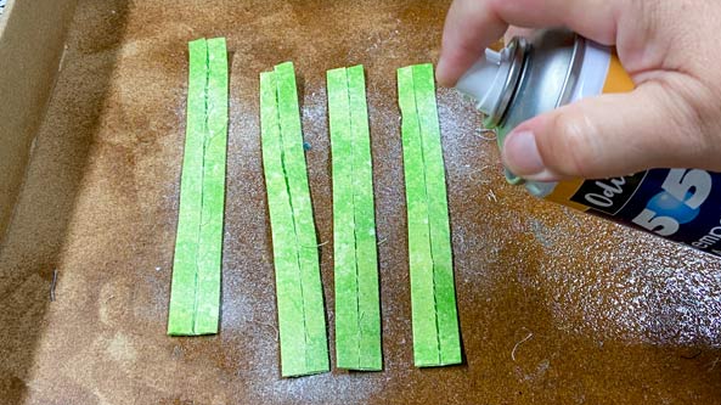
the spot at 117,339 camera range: 14.8 inches
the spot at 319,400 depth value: 14.4 inches
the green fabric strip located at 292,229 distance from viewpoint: 15.7 inches
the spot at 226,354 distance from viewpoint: 14.8 inches
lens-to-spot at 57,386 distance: 14.4 inches
